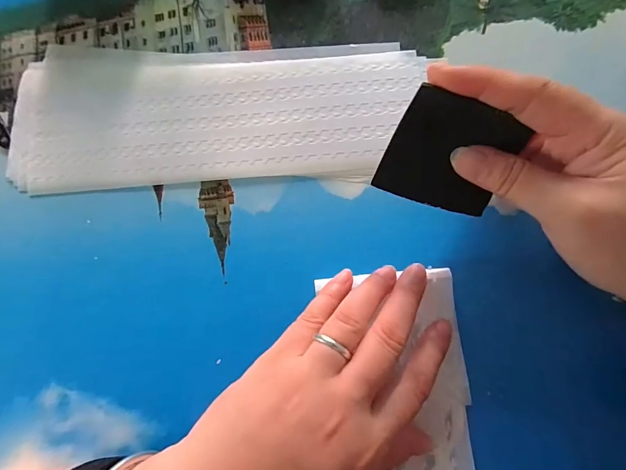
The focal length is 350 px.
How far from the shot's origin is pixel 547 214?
0.160 metres

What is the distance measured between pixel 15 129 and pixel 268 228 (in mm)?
197

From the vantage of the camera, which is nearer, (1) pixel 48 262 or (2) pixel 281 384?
(2) pixel 281 384

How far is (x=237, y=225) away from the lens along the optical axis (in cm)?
23.3

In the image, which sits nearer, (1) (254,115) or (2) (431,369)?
(2) (431,369)

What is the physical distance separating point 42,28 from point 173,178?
16.4 centimetres

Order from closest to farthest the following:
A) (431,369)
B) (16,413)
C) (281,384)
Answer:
1. (281,384)
2. (431,369)
3. (16,413)

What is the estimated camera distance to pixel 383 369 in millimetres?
161

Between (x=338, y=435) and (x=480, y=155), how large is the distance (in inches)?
5.80

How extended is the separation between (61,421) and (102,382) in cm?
3.2

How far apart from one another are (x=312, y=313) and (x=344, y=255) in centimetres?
5.5

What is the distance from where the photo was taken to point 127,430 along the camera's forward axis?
0.709 feet

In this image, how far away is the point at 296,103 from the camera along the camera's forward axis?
0.783 feet

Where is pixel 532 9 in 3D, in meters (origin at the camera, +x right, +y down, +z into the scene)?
(0.150, -0.154, 0.236)

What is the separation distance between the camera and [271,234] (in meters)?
0.233

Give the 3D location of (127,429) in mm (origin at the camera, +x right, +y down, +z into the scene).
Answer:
(-112, 118, 216)

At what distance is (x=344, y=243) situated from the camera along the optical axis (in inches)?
9.13

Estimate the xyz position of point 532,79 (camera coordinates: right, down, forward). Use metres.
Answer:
(0.095, -0.068, 0.150)

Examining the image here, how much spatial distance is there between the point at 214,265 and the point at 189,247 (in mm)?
21

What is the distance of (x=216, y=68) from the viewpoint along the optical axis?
0.815 feet

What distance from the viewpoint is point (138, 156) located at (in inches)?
9.49

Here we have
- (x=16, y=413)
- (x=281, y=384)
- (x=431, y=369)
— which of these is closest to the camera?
(x=281, y=384)
